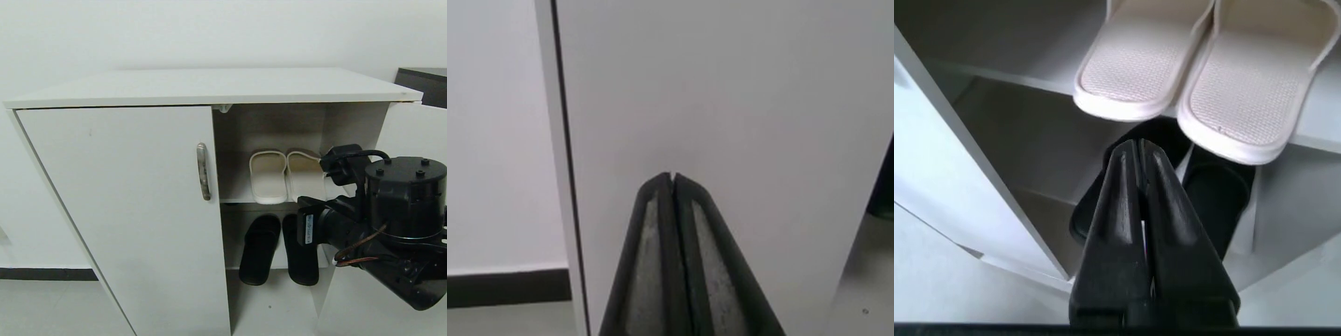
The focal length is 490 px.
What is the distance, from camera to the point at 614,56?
0.310 metres

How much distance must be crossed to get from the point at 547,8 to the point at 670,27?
74 millimetres

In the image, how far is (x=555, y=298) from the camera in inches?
31.62

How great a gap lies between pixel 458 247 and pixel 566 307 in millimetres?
203

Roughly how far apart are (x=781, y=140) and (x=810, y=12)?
0.301 ft

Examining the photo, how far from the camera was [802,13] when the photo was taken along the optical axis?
1.055 ft

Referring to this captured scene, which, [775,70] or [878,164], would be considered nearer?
[775,70]

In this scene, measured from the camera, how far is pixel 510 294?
30.97 inches

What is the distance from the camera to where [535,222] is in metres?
0.732

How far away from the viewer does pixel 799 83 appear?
349mm

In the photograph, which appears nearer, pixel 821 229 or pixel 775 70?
pixel 775 70

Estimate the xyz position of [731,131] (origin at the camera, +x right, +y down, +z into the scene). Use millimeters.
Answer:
(43, -25, 360)

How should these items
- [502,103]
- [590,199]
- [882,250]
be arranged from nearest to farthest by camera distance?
[590,199] < [502,103] < [882,250]

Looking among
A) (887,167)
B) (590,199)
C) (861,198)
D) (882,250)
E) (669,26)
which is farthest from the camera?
(882,250)

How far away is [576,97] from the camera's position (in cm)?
31.9

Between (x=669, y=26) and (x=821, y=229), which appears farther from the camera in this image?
(x=821, y=229)

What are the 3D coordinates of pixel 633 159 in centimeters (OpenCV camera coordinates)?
(-2.7, -0.5, 35.6)

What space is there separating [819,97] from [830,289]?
0.216 meters

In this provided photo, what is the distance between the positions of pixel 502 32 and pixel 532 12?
44 mm

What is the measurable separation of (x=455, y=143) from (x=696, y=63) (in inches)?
17.34

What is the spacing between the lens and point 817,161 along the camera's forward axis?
391 millimetres

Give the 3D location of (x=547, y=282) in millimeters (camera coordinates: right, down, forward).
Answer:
(-203, 187, 784)

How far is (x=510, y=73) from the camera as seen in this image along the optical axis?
60.2cm
